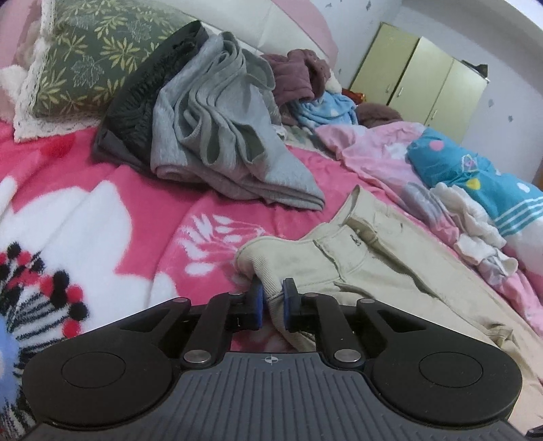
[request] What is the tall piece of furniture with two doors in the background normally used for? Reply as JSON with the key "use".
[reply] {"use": "storing things such as clothes"}
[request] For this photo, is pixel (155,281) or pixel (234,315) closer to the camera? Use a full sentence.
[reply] For pixel (155,281) versus pixel (234,315), closer to the camera is pixel (234,315).
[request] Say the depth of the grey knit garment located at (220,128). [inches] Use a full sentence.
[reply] The grey knit garment located at (220,128) sits 7.4 inches from the camera.
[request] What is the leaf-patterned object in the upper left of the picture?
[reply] A green pillow or cushion
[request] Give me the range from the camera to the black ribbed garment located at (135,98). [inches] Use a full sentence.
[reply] From the lens, the black ribbed garment located at (135,98) is about 8.0 inches away.
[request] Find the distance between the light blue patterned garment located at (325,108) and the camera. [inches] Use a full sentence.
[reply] In camera coordinates, the light blue patterned garment located at (325,108) has a depth of 30.1 inches.
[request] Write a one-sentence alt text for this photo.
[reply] A robot gripper's black jaws hover over a bed strewn with folded and crumpled clothes and fabrics.
